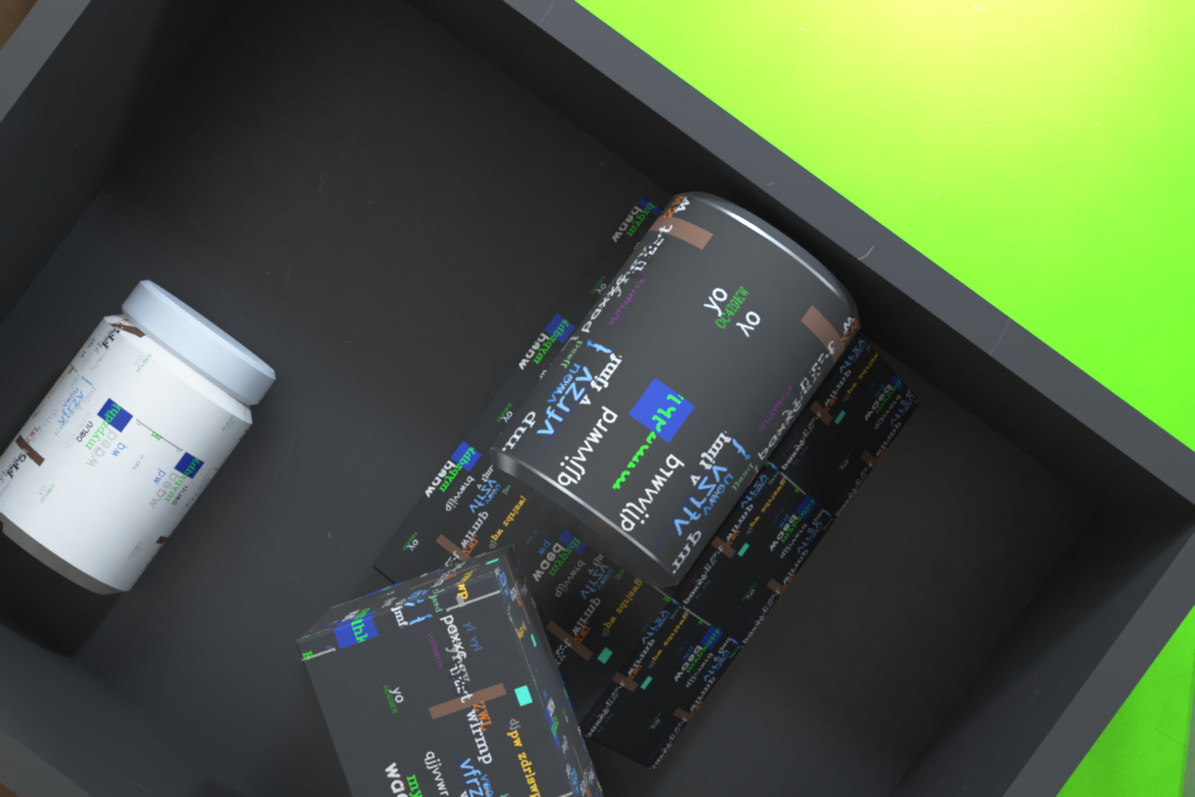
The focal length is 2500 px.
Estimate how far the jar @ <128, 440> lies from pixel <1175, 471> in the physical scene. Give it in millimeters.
358
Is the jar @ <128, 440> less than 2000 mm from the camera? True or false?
True
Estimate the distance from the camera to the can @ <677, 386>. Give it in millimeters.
770
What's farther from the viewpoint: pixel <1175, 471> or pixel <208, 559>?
pixel <208, 559>
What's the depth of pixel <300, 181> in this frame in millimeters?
944
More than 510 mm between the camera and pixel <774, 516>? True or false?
True
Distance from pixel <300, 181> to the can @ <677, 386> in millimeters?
235
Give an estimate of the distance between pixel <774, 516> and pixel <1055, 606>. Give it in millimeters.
114
